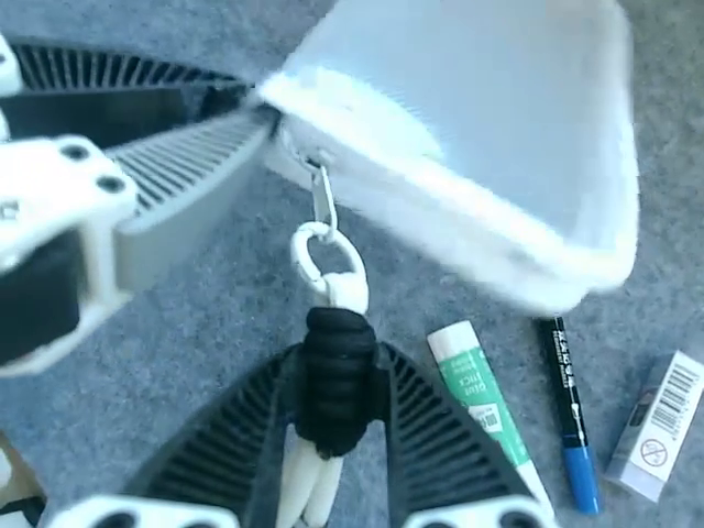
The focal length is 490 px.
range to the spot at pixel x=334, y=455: 12.6 cm
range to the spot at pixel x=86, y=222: 8.8 cm
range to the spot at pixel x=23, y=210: 8.1 cm
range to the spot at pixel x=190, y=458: 8.6 cm
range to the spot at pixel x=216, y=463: 8.6 cm
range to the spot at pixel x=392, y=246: 23.2 cm
